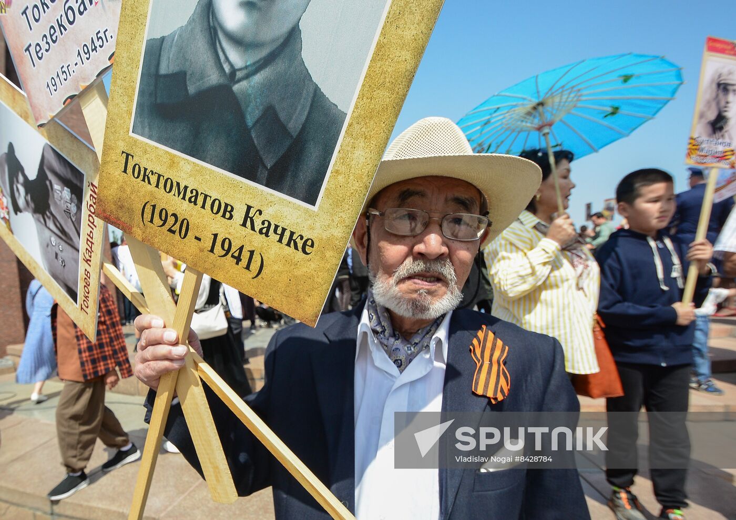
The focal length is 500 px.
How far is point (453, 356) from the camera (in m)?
0.688
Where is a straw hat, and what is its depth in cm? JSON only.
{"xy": [460, 164], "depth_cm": 68.8}
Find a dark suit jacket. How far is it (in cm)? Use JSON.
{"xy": [328, 422], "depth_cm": 66.0}
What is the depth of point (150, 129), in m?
0.476
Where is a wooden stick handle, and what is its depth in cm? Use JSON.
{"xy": [179, 382], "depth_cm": 52.8}
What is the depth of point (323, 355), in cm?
70.2
